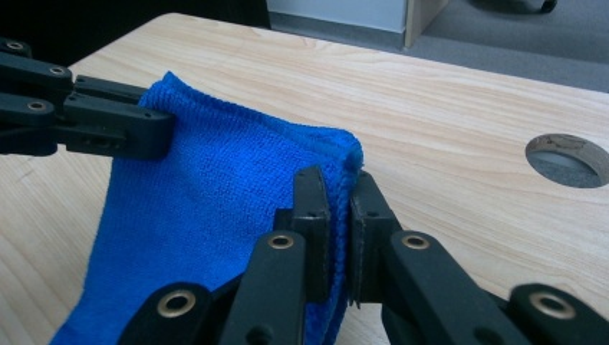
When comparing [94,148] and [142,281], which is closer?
[94,148]

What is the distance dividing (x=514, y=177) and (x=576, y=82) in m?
1.243

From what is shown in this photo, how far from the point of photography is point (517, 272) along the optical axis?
16.7cm

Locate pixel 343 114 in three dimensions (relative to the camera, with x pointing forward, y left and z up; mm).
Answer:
(272, -35, 50)

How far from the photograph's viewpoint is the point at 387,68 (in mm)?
309

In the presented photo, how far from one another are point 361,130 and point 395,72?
87mm

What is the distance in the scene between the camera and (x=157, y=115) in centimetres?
11.7

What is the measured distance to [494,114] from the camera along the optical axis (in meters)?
0.247

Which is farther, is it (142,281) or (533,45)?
(533,45)

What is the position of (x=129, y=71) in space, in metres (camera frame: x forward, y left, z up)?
(0.387, 0.217, 0.126)

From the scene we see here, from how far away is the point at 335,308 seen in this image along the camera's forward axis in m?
0.086

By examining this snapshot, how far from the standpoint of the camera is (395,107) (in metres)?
0.269

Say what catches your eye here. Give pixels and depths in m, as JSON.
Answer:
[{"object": "towel", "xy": [216, 178], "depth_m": 0.126}]

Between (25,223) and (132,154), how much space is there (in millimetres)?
207

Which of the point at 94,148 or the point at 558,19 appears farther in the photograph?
the point at 558,19

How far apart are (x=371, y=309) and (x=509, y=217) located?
10.2 centimetres

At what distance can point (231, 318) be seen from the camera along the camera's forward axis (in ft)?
0.163

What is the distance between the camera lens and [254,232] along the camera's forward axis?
4.52 inches
